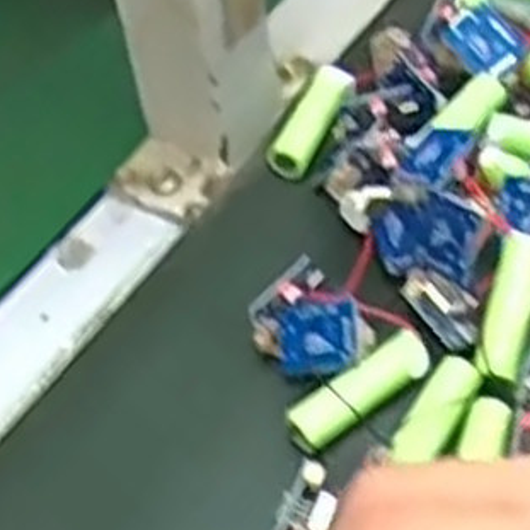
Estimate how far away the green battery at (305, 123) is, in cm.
47.9
